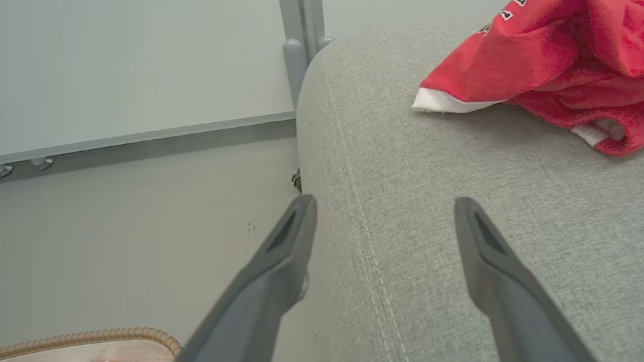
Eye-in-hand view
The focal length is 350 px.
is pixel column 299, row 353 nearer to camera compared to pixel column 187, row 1 yes
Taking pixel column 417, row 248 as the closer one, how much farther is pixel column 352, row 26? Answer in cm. 48.5 centimetres
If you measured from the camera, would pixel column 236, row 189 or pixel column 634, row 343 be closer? pixel column 634, row 343
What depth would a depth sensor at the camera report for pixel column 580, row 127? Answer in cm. 20.7 centimetres
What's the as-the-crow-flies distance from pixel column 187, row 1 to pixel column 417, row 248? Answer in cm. 62.1 centimetres
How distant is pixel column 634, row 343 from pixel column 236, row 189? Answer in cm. 67.9 centimetres
